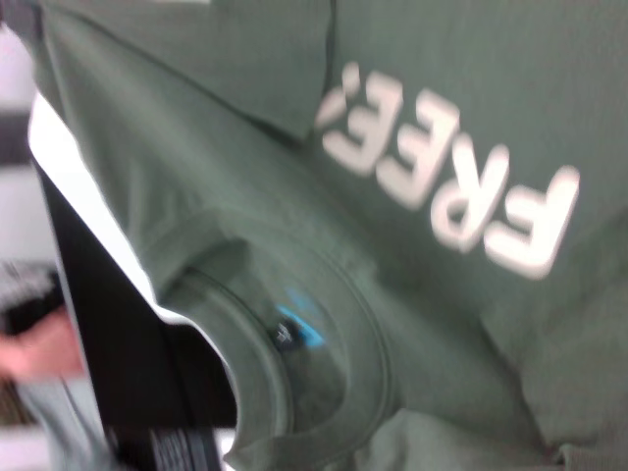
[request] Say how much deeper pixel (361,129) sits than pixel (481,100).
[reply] 55 millimetres
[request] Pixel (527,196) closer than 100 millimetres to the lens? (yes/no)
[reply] no
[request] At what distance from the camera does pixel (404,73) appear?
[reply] 339 millimetres
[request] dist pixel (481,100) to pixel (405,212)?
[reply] 72 millimetres
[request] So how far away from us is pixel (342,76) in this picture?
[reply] 370 millimetres
